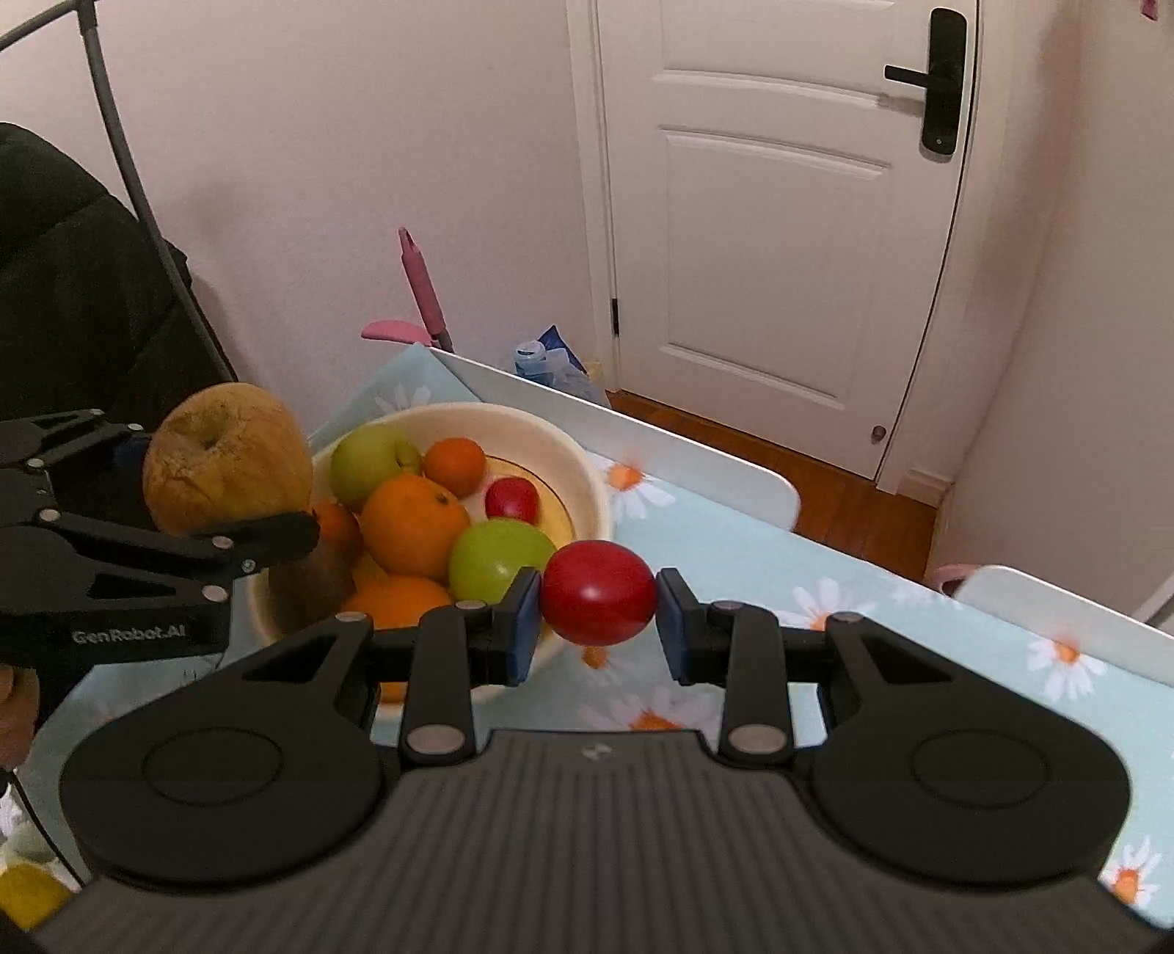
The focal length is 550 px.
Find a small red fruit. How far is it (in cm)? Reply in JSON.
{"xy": [511, 498], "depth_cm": 28.3}
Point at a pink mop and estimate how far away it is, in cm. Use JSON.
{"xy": [421, 294], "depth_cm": 50.3}
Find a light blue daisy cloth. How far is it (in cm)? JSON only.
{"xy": [916, 609], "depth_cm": 24.1}
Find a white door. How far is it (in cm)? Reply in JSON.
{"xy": [771, 219], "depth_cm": 100.8}
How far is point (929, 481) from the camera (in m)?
1.155
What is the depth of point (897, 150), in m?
0.767
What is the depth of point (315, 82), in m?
0.578
